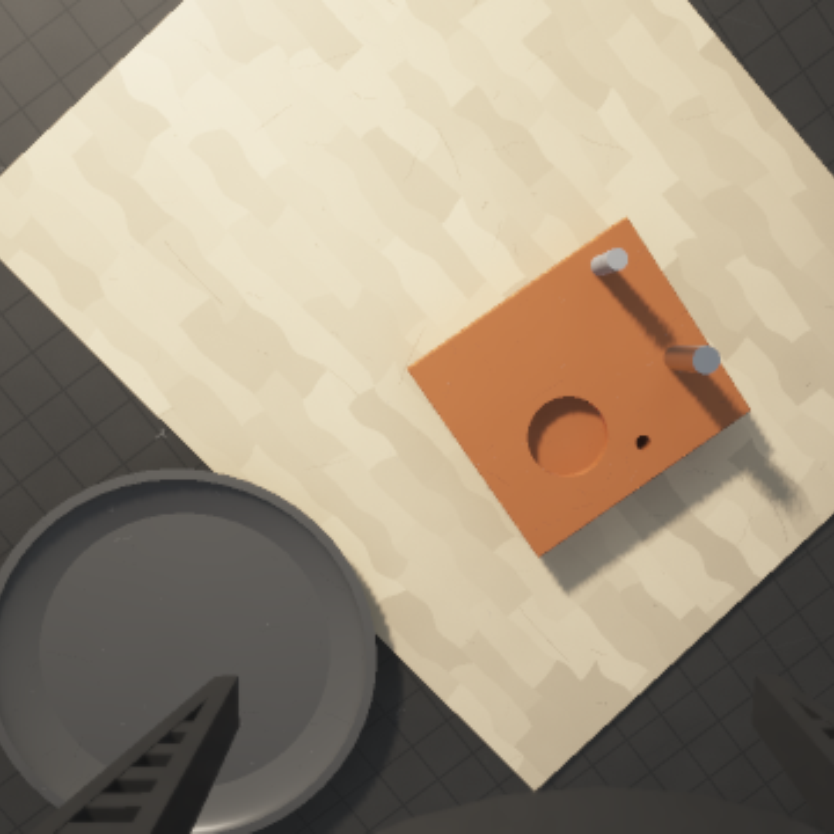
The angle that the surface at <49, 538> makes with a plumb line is 58 deg.
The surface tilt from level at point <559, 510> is 0 deg.
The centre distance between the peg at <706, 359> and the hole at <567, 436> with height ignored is 48 mm.
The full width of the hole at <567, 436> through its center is 29 mm.
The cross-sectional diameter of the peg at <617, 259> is 7 mm.
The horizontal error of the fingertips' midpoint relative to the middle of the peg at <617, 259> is 98 mm.
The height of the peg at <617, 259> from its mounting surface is 24 mm.
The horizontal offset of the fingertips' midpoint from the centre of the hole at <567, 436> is 48 mm.
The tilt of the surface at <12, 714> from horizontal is 35 deg.
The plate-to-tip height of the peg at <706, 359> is 30 mm.
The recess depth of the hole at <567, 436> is 6 mm.
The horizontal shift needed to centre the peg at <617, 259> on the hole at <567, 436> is 61 mm.
